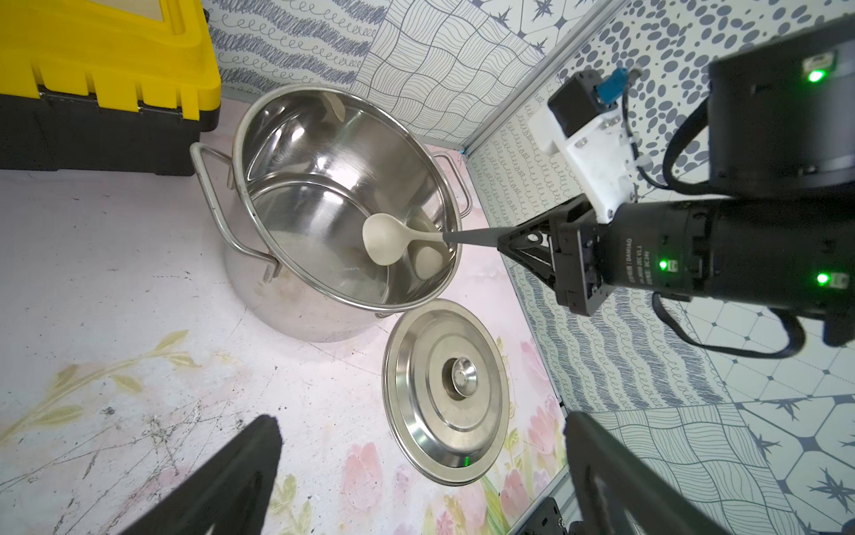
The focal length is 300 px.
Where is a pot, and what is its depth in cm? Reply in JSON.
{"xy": [325, 164], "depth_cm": 46.2}
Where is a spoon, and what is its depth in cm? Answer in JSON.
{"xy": [387, 236], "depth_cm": 45.8}
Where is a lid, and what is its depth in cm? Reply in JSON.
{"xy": [446, 398], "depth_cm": 46.6}
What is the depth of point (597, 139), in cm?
20.2
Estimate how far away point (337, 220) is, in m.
0.49
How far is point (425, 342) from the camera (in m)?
0.49
